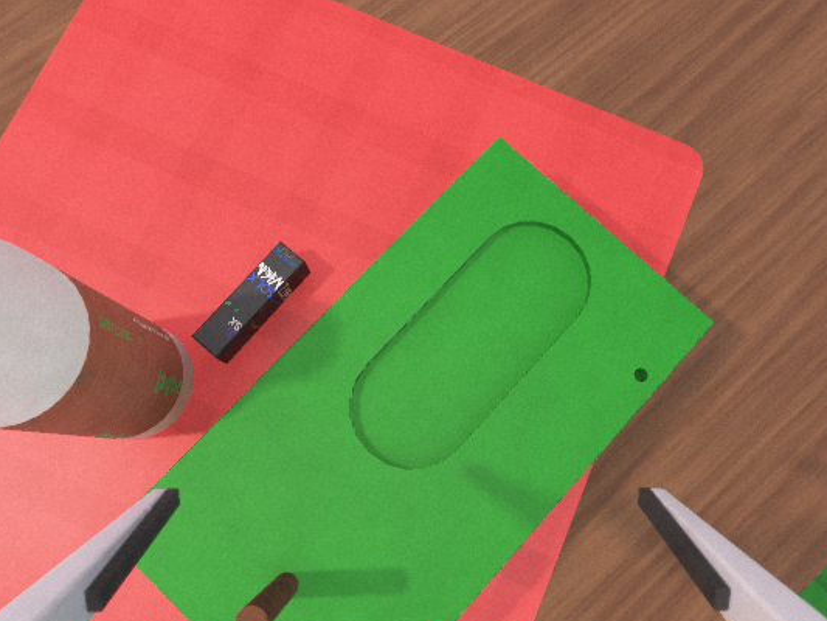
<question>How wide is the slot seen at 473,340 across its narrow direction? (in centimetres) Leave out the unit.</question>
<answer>5</answer>
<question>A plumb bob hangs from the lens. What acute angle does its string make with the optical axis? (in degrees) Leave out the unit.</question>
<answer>13</answer>
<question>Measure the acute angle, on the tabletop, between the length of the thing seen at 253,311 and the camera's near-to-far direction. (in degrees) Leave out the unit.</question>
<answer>36</answer>
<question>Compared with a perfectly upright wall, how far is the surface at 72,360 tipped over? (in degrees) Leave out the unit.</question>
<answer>0</answer>
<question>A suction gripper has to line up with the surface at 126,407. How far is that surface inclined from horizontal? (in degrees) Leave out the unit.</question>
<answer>90</answer>
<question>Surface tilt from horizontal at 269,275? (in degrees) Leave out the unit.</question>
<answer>0</answer>
